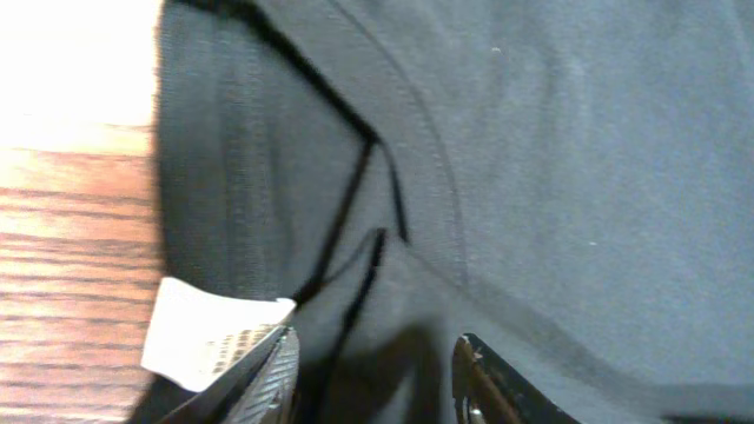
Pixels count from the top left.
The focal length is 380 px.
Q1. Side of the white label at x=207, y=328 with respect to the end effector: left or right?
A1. Left

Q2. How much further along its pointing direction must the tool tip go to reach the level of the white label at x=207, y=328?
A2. 0.007 m

